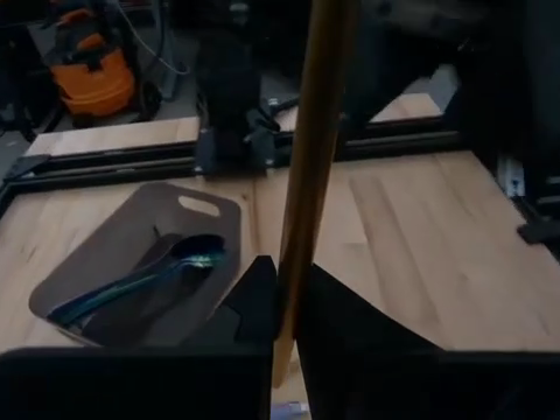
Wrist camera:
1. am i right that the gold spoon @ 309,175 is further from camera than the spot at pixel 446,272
no
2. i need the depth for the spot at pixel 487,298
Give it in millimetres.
401mm
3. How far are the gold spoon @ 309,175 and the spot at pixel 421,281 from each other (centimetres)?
38.7cm
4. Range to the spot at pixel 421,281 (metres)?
0.418m
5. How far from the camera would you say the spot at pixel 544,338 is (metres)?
0.366m
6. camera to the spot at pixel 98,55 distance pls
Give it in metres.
2.155m
